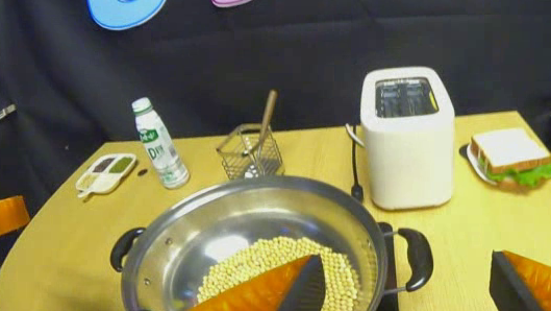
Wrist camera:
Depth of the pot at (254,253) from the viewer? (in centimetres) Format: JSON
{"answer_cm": 40.8}
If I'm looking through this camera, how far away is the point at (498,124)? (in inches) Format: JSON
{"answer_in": 22.6}
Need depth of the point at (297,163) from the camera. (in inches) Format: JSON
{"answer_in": 26.7}
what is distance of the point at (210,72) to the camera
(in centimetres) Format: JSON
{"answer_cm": 89.2}
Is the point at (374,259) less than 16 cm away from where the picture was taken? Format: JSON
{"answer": false}
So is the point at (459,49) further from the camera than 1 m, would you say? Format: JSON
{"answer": false}
